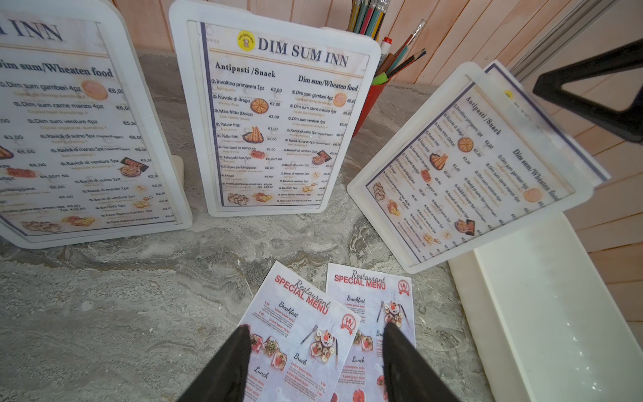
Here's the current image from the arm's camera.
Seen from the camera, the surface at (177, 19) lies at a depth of 15.3cm.
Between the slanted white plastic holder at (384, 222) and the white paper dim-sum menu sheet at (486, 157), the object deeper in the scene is the slanted white plastic holder.
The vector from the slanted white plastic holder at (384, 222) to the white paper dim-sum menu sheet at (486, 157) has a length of 15.2cm.
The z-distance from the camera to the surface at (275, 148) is 24.8cm.
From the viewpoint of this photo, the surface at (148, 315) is 25.1cm away.
